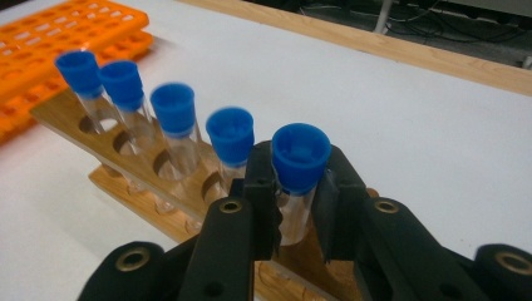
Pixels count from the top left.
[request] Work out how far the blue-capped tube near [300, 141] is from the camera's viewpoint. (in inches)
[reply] Approximately 3.3 in
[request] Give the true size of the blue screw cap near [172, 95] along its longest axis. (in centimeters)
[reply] Approximately 2.1 cm
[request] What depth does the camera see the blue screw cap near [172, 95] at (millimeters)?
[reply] Approximately 107 mm
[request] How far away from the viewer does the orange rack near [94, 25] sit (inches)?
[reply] Approximately 12.3 in
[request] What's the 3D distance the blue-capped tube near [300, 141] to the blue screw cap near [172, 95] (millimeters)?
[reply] Approximately 56 mm
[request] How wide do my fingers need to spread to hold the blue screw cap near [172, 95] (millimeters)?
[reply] Approximately 14 mm
